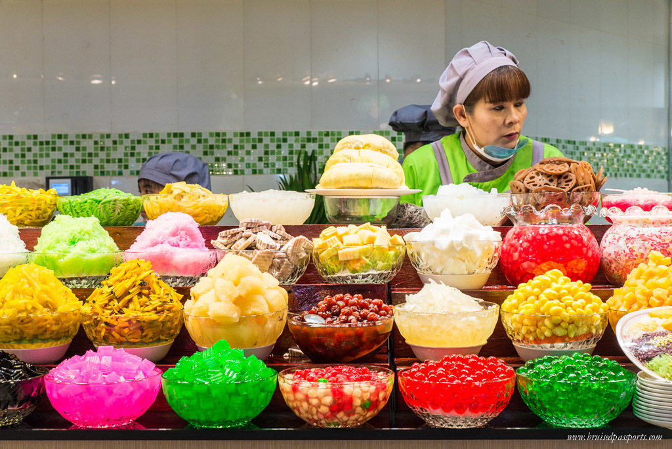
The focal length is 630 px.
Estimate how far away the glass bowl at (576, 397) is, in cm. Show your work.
Edges: (517, 388), (633, 393)
Real size ≈ 27.9 cm
Size in the image = √((633 − 517)² + (393 − 388)²) = 116 px
Distance from the camera = focal length × real size / size in the image = 630 × 27.9 / 116 = 151.5 cm
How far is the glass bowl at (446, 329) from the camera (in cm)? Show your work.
Edges: (394, 321), (499, 314)
Real size ≈ 29.6 cm
Size in the image = √((499 − 394)² + (321 − 314)²) = 105 px
Distance from the camera = focal length × real size / size in the image = 630 × 29.6 / 105 = 177.6 cm
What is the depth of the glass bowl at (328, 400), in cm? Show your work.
Edges: (278, 386), (393, 386)
Real size ≈ 27.9 cm
Size in the image = 393 − 278 = 115 px
Distance from the camera = focal length × real size / size in the image = 630 × 27.9 / 115 = 152.8 cm
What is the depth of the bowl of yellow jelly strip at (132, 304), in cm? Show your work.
Edges: (138, 259), (139, 357)
Real size ≈ 28.6 cm
Size in the image = √((139 − 138)² + (357 − 259)²) = 98 px
Distance from the camera = focal length × real size / size in the image = 630 × 28.6 / 98 = 183.9 cm
